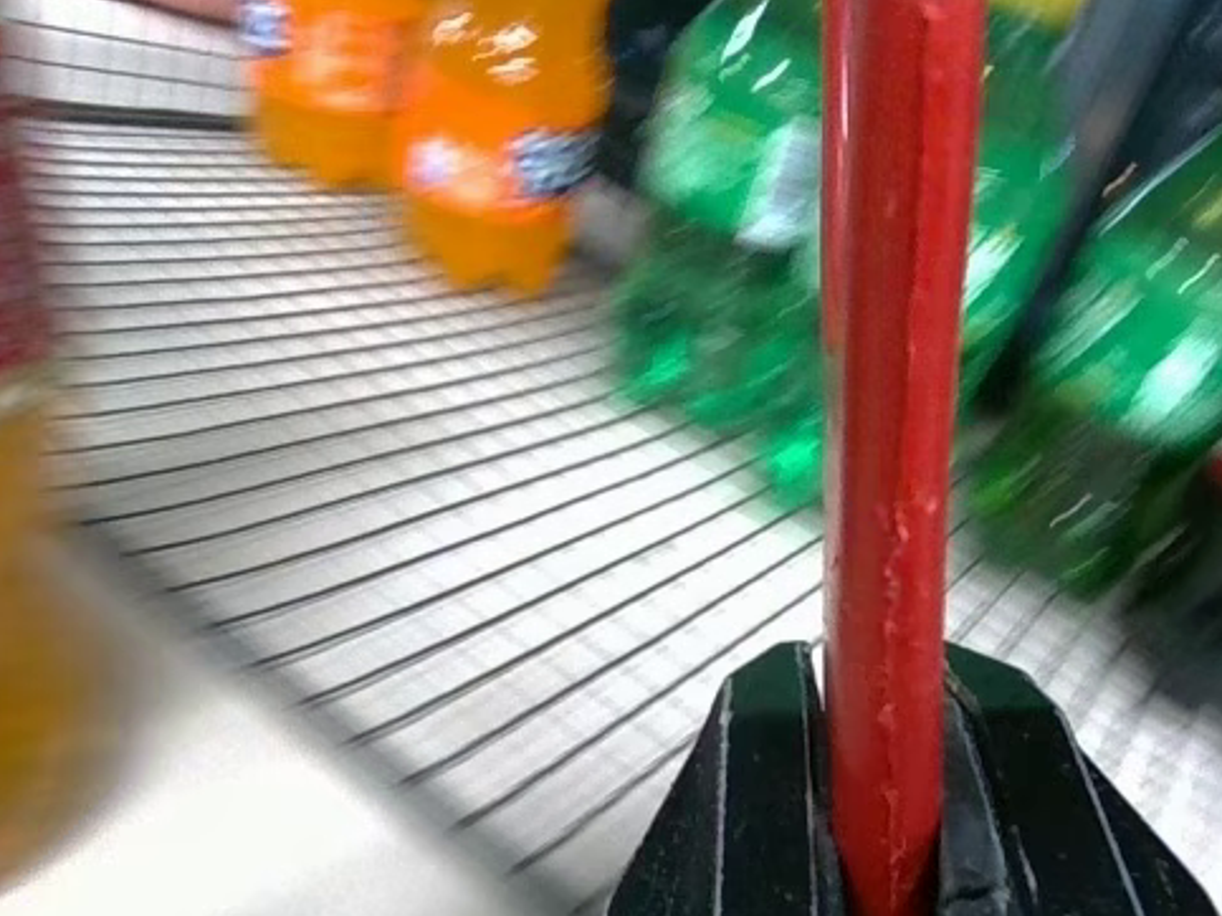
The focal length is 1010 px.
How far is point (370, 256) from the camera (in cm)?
34.9
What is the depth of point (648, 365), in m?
0.317
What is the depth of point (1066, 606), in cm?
30.0
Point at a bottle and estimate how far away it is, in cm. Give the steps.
Position in the image: (504, 107)
Edges: (401, 116), (595, 138)
Size in pixels = sqrt((595 - 401)**2 + (138 - 116)**2) = 195 px
Actual size ~ 6.3 cm
Depth = focal length * actual size / size in pixels = 1010 * 6.3 / 195 = 32.6 cm
